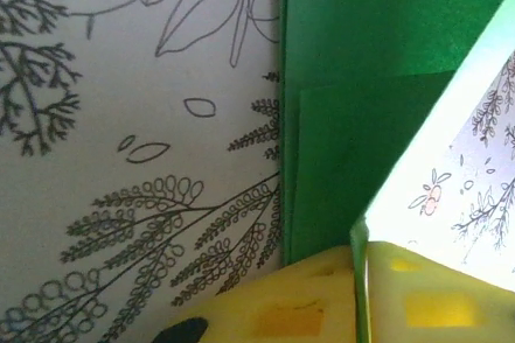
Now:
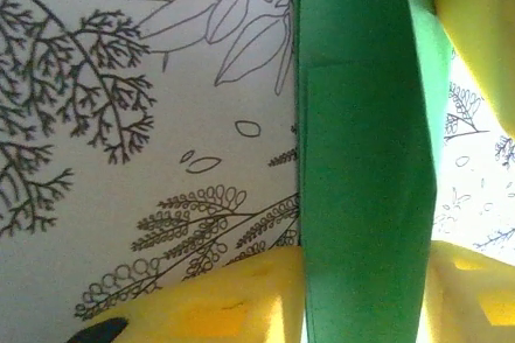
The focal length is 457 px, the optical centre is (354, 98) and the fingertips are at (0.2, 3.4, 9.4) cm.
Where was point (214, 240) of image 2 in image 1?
[167, 242]
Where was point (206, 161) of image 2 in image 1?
[150, 148]
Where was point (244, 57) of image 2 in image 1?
[190, 23]
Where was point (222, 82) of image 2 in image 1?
[165, 52]
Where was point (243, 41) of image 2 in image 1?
[188, 3]
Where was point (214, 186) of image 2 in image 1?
[163, 177]
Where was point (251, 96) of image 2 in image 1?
[202, 68]
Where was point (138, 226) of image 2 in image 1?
[68, 232]
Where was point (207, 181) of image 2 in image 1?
[153, 172]
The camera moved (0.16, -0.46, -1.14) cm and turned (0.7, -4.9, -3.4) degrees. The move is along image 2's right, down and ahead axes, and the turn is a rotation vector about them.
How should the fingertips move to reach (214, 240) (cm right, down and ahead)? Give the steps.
Same point in image 1: (167, 242)
Lens distortion: small, but the parallax is too slight for a reliable depth
Estimated depth: about 8.3 cm
Right of the camera = (x - centre x) * depth / focal length = (214 - 354) * 8.3 / 457 = -2.5 cm
Down from the camera = (y - centre y) * depth / focal length = (240 - 98) * 8.3 / 457 = 2.6 cm
Offset = (right, down, depth) - fingertips = (-2.5, 2.6, 8.3) - (0.2, 3.4, 9.4) = (-2.7, -0.8, -1.1) cm
Between the fingers? maybe
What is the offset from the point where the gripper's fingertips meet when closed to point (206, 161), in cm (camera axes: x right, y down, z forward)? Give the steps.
Same point in image 1: (150, 148)
Lens distortion: small
Corrected for the turn = (150, 148) rotated by (-0.7, 4.9, 3.4) degrees = (192, 141)
Disparity in y = 141 - 161 = -20 px
Pixels from centre = 141 - 98 = 43 px
Depth = (focal length * move down - pixels from centre * move ahead) / disparity = (457 * (-0.46) - 43 * (-1.14)) / (-20) = (-210.22 - (-49.02)) / (-20) = -161.2 / (-20) = 8.1 cm
Right of the camera = (x - centre x) * depth / focal length = (206 - 354) * 8.1 / 457 = -2.6 cm
Down from the camera = (y - centre y) * depth / focal length = (161 - 98) * 8.1 / 457 = 1.1 cm
Offset = (right, down, depth) - fingertips = (-2.6, 1.1, 8.1) - (0.2, 3.4, 9.4) = (-2.8, -2.3, -1.3) cm
Between the fingers? no
